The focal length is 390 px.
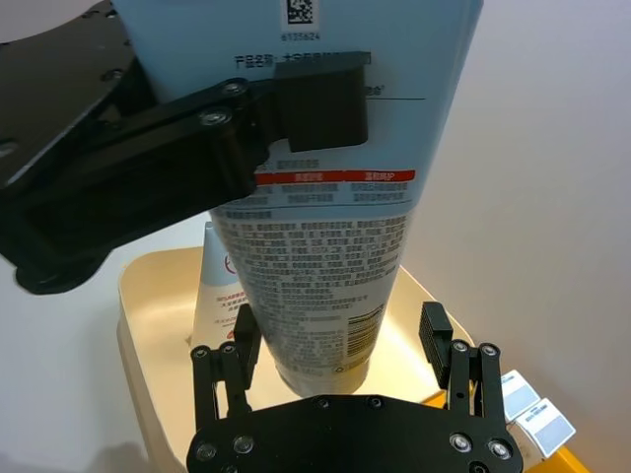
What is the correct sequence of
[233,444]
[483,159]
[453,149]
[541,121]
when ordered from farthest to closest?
1. [453,149]
2. [483,159]
3. [541,121]
4. [233,444]

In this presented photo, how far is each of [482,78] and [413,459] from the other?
42.0 centimetres

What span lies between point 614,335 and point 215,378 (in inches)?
14.24

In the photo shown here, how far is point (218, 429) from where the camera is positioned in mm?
116

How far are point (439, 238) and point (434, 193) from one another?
5.7 centimetres

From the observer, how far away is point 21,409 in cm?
32.0

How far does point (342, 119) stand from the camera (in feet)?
0.28

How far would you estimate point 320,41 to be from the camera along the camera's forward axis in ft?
0.27

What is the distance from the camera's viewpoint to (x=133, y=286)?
0.40m

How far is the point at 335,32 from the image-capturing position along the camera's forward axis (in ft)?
0.26

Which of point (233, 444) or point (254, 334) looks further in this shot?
point (254, 334)

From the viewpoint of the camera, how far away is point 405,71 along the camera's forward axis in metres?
0.09

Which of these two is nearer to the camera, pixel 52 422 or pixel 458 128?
pixel 52 422

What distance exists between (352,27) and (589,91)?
1.185 ft

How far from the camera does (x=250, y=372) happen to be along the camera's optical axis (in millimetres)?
148

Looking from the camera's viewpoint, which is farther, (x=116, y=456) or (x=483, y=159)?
(x=483, y=159)

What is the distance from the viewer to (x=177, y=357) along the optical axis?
0.40m

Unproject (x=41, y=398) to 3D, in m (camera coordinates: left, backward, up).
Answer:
(0.237, -0.330, -0.140)

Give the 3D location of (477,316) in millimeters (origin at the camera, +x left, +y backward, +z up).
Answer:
(-185, -446, -93)

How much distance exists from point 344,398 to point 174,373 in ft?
1.03

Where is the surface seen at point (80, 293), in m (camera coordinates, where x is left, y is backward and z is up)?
(0.262, -0.425, -0.063)

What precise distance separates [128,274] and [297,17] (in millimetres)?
368

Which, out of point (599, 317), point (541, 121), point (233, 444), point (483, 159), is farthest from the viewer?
point (483, 159)
